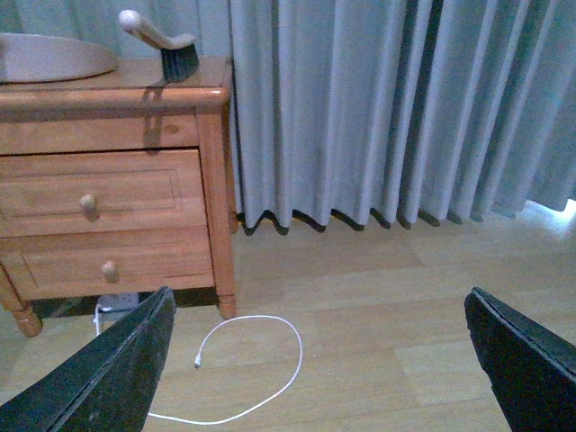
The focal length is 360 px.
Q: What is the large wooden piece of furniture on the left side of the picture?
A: It is a chest of drawers.
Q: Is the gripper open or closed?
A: It is open.
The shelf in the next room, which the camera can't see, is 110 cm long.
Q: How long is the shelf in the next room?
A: The shelf in the next room is 110 cm long.
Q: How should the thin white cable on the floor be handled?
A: Grip it gently and don't yank it.
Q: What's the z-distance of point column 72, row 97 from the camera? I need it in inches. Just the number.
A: 19.9
